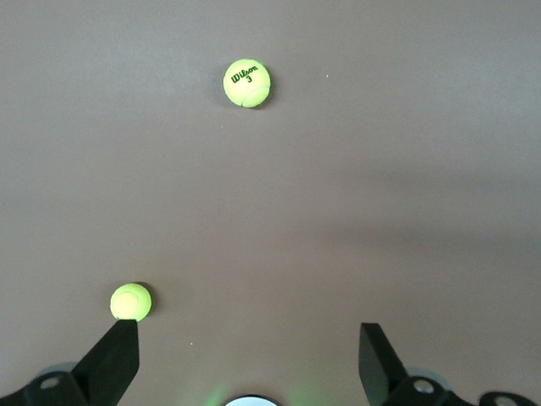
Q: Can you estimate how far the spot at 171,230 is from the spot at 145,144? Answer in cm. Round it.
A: Somewhere around 15cm.
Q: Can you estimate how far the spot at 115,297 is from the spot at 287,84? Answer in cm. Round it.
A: Somewhere around 46cm.
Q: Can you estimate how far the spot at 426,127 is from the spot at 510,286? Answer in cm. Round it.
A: Somewhere around 32cm.
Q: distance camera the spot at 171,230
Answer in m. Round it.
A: Somewhere near 0.66m.
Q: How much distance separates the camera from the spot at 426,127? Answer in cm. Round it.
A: I'd estimate 60cm.
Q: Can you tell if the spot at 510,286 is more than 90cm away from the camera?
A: No
